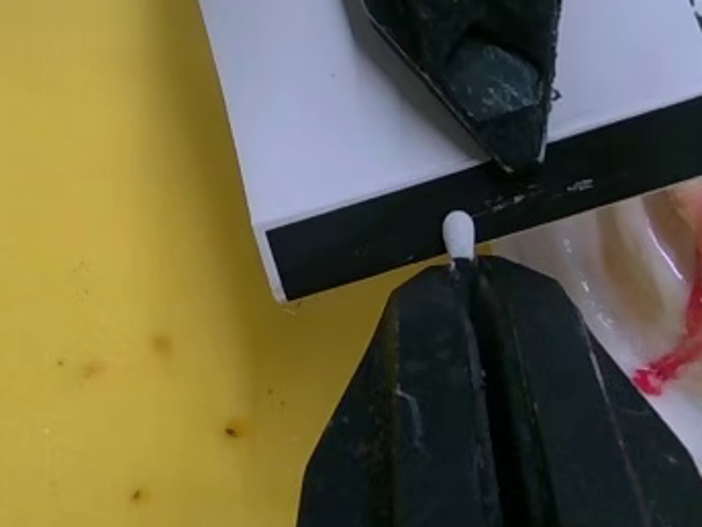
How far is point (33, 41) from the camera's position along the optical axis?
7.10 inches

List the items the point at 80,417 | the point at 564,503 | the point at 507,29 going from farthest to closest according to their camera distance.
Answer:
the point at 80,417
the point at 507,29
the point at 564,503

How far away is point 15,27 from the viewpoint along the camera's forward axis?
181 millimetres

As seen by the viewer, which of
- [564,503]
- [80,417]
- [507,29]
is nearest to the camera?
[564,503]

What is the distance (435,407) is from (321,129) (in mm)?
56

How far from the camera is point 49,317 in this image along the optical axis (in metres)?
0.156

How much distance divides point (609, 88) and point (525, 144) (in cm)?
1.4

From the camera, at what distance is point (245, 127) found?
11.7 cm

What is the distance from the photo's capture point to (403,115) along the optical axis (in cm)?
11.1

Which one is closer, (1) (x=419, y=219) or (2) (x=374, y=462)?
(2) (x=374, y=462)

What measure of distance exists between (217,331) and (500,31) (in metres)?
0.090

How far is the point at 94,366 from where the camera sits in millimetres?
155

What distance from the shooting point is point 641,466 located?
0.216 ft

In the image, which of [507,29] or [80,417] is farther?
[80,417]

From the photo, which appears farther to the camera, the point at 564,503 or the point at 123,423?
the point at 123,423

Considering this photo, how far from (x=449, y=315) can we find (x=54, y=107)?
4.92 inches

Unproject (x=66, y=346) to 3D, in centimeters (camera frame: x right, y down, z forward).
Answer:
(-5.3, 1.5, 15.5)

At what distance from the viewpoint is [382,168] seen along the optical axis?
0.111m

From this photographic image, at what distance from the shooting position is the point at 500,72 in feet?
0.336

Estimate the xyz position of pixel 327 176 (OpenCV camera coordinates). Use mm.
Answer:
(-3, -12, 113)

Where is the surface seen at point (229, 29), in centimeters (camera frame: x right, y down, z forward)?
(-1.8, -3.5, 11.9)

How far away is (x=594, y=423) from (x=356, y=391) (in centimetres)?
2.2

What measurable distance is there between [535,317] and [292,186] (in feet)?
0.151
